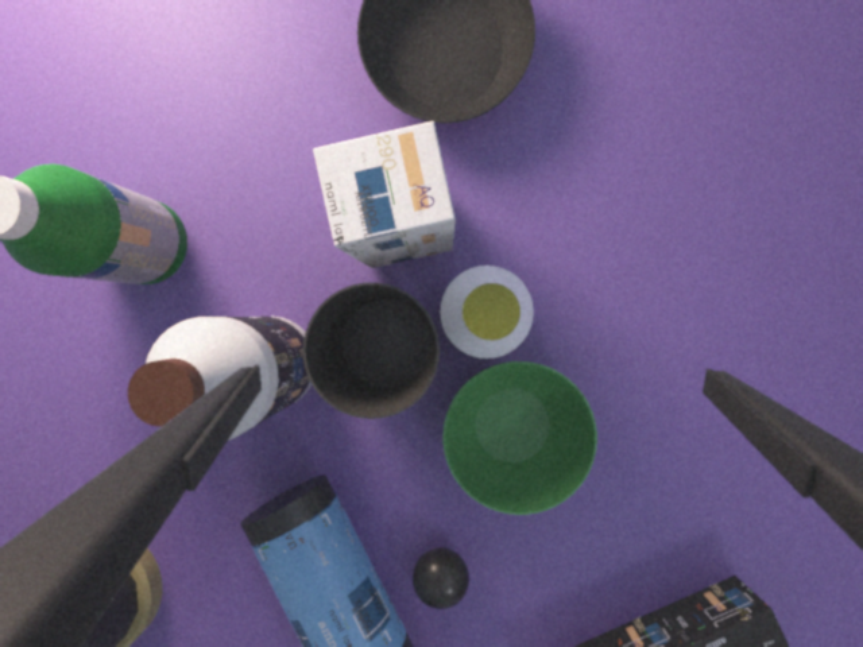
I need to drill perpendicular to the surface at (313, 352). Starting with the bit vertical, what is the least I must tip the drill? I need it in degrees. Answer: 85°
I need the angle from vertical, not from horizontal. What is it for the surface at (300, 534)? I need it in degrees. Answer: 71°
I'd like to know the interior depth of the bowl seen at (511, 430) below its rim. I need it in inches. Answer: 1.8 inches
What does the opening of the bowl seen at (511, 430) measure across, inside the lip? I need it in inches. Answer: 3.8 inches
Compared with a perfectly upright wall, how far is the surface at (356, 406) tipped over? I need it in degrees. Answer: 5°
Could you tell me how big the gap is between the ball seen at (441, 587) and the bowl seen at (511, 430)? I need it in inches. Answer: 1.9 inches
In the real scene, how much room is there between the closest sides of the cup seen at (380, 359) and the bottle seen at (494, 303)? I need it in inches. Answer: 0.2 inches
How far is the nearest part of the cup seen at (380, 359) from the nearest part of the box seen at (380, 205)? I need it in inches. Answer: 0.6 inches
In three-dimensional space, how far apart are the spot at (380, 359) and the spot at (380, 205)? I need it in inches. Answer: 6.3 inches
